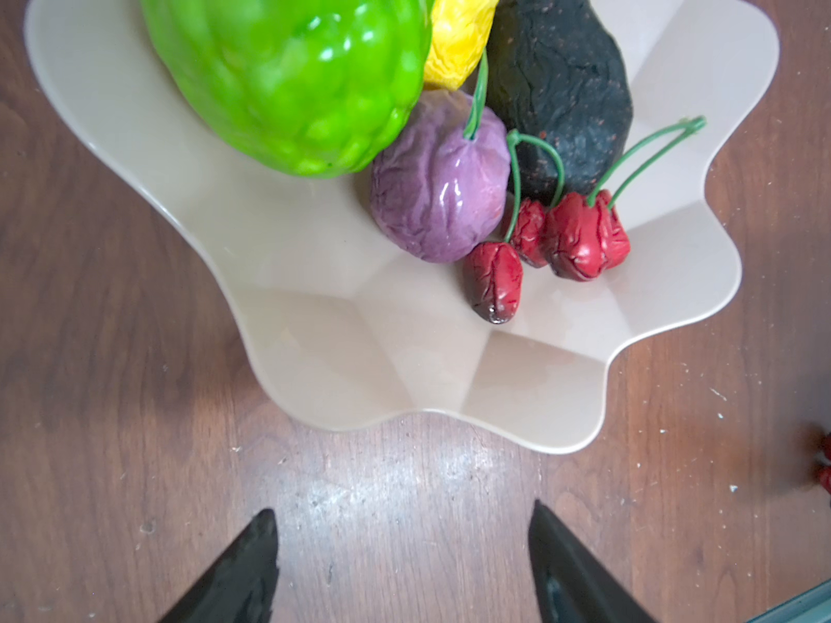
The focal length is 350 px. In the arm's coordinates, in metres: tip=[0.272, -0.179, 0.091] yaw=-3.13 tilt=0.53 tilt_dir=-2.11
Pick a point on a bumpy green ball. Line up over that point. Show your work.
Bumpy green ball: pixel (287, 81)
Where the gripper would land: (355, 428)
Error right in the image ≈ -0.028 m
Error up in the image ≈ 0.102 m
Image right, in the arm's axes = (cos(yaw), sin(yaw)) = (cos(-3.13), sin(-3.13)) = (-1.000, -0.012)
Image up, in the arm's axes = (-sin(yaw), cos(yaw)) = (0.012, -1.000)
Move = error right × image right + error up × image up = -0.028 × (-1.000, -0.012) + 0.102 × (0.012, -1.000) = (0.029, -0.102) m
New position = tip + move = (0.272, -0.179) + (0.029, -0.102) = (0.301, -0.281) m
Distance to move = √(0.029² + (-0.102)²) = 0.106 m
Lined up to begin with (within 0.02 m)? 0.106 ≥ 0.02, so no
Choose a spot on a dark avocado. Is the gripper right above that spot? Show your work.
Dark avocado: pixel (562, 97)
Where the gripper would land: (355, 428)
Error right in the image ≈ 0.069 m
Error up in the image ≈ 0.128 m
Image right, in the arm's axes = (cos(yaw), sin(yaw)) = (cos(-3.13), sin(-3.13)) = (-1.000, -0.012)
Image up, in the arm's axes = (-sin(yaw), cos(yaw)) = (0.012, -1.000)
Move = error right × image right + error up × image up = 0.069 × (-1.000, -0.012) + 0.128 × (0.012, -1.000) = (-0.067, -0.129) m
New position = tip + move = (0.272, -0.179) + (-0.067, -0.129) = (0.205, -0.308) m
Distance to move = √((-0.067)² + (-0.129)²) = 0.145 m
Lined up (within 0.02 m)? 0.145 ≥ 0.02, so no
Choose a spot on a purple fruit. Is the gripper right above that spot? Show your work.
Purple fruit: pixel (439, 183)
Where the gripper would land: (355, 428)
Error right in the image ≈ 0.021 m
Error up in the image ≈ 0.095 m
Image right, in the arm's axes = (cos(yaw), sin(yaw)) = (cos(-3.13), sin(-3.13)) = (-1.000, -0.012)
Image up, in the arm's axes = (-sin(yaw), cos(yaw)) = (0.012, -1.000)
Move = error right × image right + error up × image up = 0.021 × (-1.000, -0.012) + 0.095 × (0.012, -1.000) = (-0.020, -0.095) m
New position = tip + move = (0.272, -0.179) + (-0.020, -0.095) = (0.252, -0.274) m
Distance to move = √((-0.020)² + (-0.095)²) = 0.097 m
Lined up (within 0.02 m)? 0.097 ≥ 0.02, so no
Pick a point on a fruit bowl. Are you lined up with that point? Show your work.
Fruit bowl: pixel (347, 334)
Where the gripper would land: (355, 428)
Error right in the image ≈ -0.009 m
Error up in the image ≈ 0.045 m
Image right, in the arm's axes = (cos(yaw), sin(yaw)) = (cos(-3.13), sin(-3.13)) = (-1.000, -0.012)
Image up, in the arm's axes = (-sin(yaw), cos(yaw)) = (0.012, -1.000)
Move = error right × image right + error up × image up = -0.009 × (-1.000, -0.012) + 0.045 × (0.012, -1.000) = (0.010, -0.045) m
New position = tip + move = (0.272, -0.179) + (0.010, -0.045) = (0.282, -0.224) m
Distance to move = √(0.010² + (-0.045)²) = 0.046 m
Lined up (within 0.02 m)? 0.046 ≥ 0.02, so no
